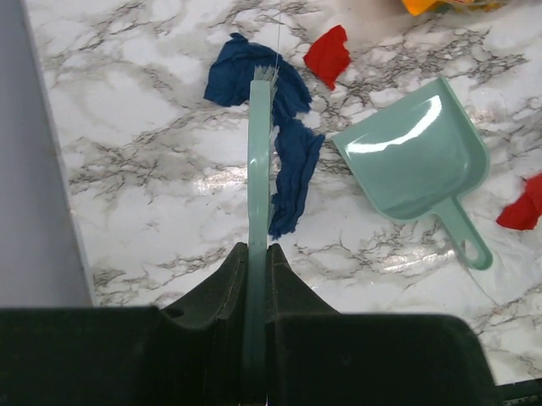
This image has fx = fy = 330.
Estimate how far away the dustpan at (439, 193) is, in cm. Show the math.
Real size ~ 20.4 cm
Edge pixels: (387, 107), (485, 269)
Size in pixels = sqrt((485 - 387)**2 + (269 - 107)**2) = 189 px
Distance from the camera = focal length * real size / size in pixels = 330 * 20.4 / 189 = 35.6 cm
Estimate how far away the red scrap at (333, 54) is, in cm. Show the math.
Real size ~ 4.5 cm
Edge pixels: (317, 39), (346, 67)
Size in pixels = sqrt((346 - 317)**2 + (67 - 39)**2) = 40 px
Distance from the camera = focal length * real size / size in pixels = 330 * 4.5 / 40 = 37.1 cm
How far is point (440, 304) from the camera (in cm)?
39.5
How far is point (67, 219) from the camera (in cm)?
39.6
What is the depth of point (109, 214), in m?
0.390
